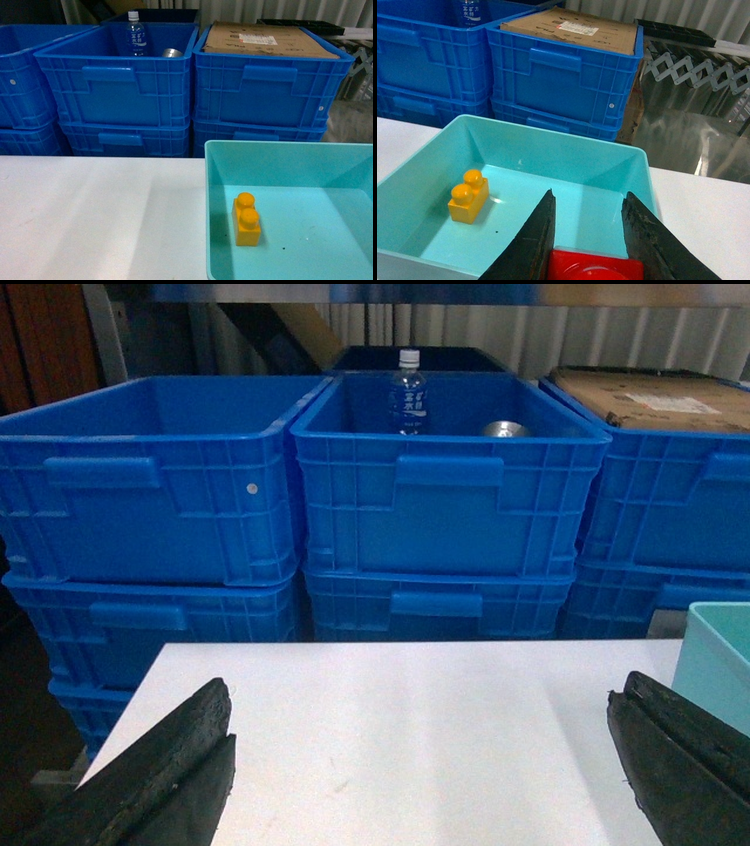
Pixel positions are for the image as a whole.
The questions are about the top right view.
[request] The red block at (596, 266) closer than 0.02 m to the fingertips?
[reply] no
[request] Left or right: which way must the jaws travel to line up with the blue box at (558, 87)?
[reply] left
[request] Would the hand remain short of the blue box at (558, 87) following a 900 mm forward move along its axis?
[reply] no
